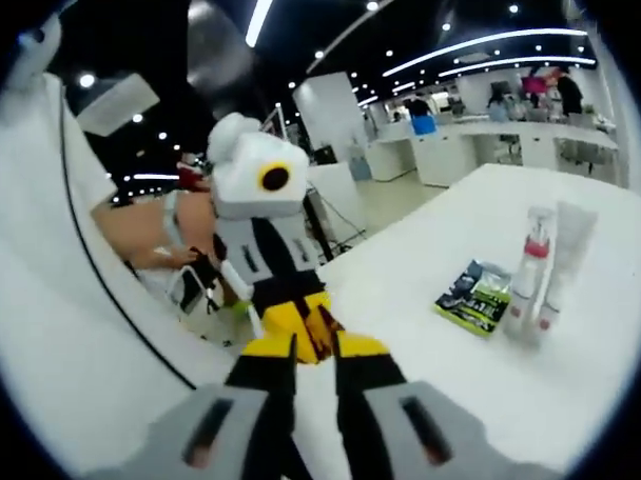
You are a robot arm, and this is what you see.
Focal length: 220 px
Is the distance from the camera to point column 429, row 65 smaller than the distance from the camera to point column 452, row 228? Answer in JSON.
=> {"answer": false}
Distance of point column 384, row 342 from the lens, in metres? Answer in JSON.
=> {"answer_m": 0.3}
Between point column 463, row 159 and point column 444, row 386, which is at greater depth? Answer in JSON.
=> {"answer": "point column 463, row 159"}
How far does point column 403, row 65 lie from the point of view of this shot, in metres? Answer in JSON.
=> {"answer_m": 3.6}
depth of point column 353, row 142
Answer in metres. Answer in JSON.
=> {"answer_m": 3.9}
